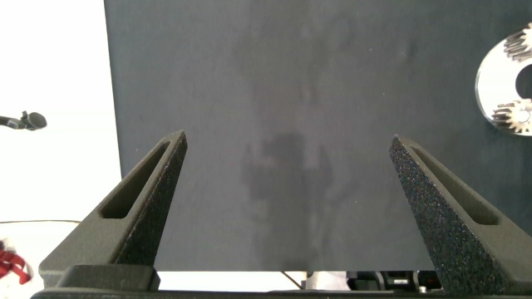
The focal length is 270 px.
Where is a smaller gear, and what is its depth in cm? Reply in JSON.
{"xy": [512, 115], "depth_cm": 35.0}
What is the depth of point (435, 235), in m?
0.091
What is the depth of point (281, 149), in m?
0.402
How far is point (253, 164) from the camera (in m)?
0.407
